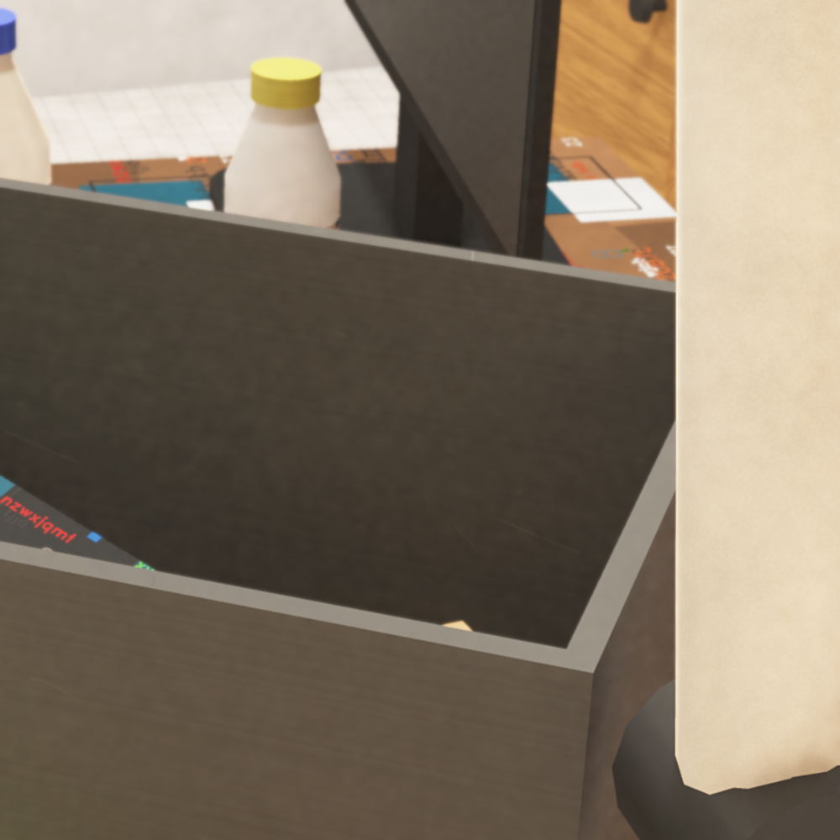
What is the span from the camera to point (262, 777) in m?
0.68

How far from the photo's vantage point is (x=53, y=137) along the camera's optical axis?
327.6 centimetres

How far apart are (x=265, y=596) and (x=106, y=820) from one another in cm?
8.6

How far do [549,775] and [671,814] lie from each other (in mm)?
62

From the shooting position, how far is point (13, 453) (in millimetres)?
960

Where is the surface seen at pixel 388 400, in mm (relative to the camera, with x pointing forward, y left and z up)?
(906, 11, 7)

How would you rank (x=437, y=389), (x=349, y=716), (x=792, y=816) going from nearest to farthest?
1. (x=792, y=816)
2. (x=349, y=716)
3. (x=437, y=389)

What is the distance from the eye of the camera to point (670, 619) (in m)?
0.77

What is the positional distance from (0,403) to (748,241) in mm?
490

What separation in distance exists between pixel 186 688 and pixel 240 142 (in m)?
0.47

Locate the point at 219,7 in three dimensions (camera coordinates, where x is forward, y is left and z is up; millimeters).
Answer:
(3468, 271, 559)

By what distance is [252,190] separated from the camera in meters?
1.09

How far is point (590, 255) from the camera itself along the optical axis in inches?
53.15

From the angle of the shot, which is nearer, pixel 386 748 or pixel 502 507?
pixel 386 748

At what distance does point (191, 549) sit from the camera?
95.5cm

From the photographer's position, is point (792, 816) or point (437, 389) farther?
point (437, 389)

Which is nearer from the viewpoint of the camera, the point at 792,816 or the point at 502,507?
the point at 792,816

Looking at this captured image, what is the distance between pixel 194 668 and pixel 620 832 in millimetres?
144

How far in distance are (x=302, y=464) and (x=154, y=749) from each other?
0.845 feet

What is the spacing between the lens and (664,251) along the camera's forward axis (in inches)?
53.58

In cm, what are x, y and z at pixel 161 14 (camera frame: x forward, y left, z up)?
(343.7, 34.7, 54.4)

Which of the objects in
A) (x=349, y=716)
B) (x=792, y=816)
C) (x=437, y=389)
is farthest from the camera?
(x=437, y=389)

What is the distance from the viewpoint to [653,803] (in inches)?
23.70
